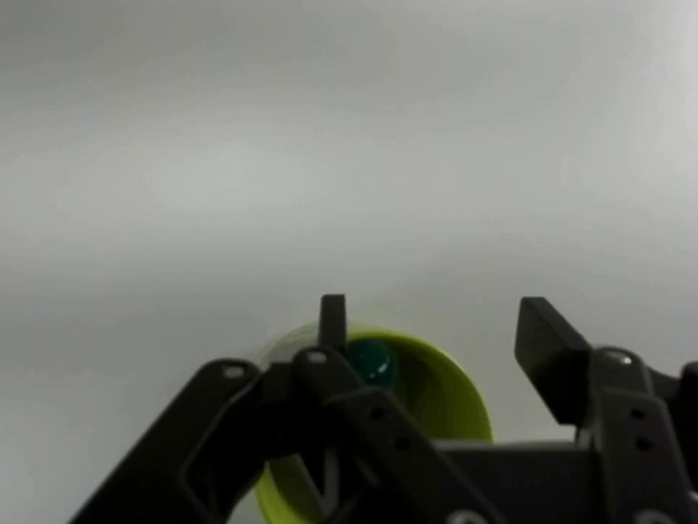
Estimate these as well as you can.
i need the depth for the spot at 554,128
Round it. 31 centimetres
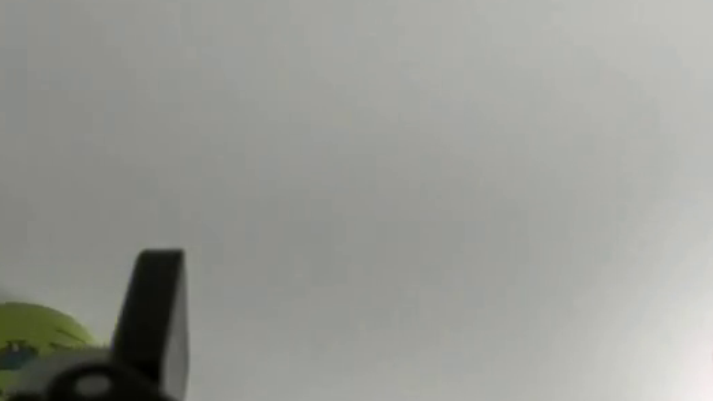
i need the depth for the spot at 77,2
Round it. 37 centimetres
